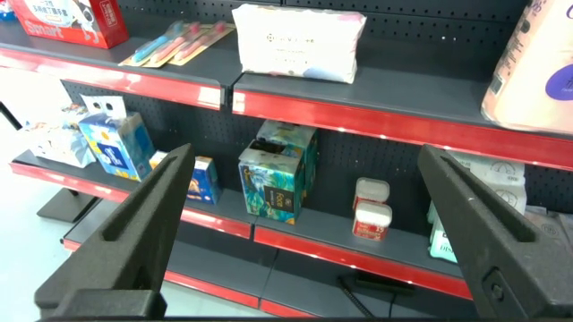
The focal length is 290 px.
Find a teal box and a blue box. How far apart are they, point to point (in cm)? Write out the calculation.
Teal box: pixel (118, 139), depth ≈ 72.7 cm
Blue box: pixel (203, 191), depth ≈ 74.5 cm
Offset in the image plane ≈ 24.9 cm
Depth offset = 74.5 − 72.7 = 1.8 cm
Straight-line distance = √(offset in the image plane² + depth offset²) = √(24.9² + 1.8²) = 25.0 cm
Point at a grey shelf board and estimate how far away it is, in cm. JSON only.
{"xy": [213, 68], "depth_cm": 52.1}
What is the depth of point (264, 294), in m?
0.936
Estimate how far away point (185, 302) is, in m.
1.032
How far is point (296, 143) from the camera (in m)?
0.681
